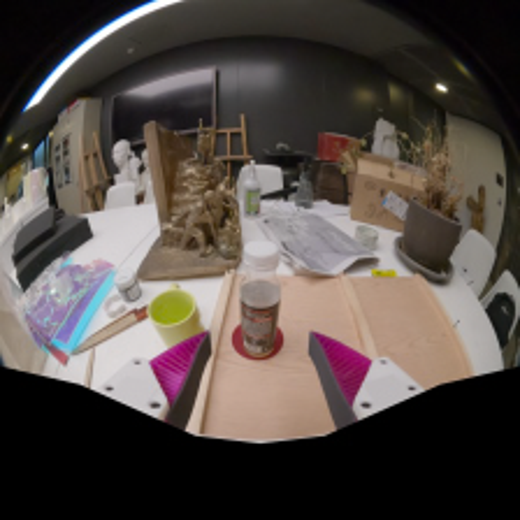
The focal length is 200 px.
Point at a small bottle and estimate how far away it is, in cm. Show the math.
Location: (261, 291)
Edge pixels: (242, 299), (279, 299)
Apparent size = 279 - 242 = 37 px
Actual size ≈ 4.5 cm
Distance = focal length × actual size / apparent size = 200 × 4.5 / 37 = 24.3 cm
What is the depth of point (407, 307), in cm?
38.8
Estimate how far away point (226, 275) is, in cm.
47.0
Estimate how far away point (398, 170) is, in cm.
66.8
